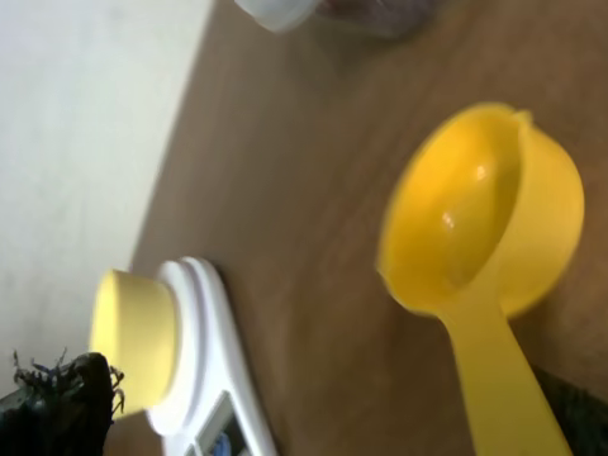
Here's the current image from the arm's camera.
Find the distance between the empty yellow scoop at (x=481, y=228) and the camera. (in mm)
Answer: Approx. 146 mm
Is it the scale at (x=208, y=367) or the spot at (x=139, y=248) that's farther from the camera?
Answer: The spot at (x=139, y=248)
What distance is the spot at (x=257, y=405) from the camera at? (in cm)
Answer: Approx. 26 cm
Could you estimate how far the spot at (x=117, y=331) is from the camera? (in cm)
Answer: Approx. 28 cm
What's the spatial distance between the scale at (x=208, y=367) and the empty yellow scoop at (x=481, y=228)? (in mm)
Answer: Approx. 222 mm
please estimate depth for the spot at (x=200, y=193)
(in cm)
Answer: Approx. 44 cm
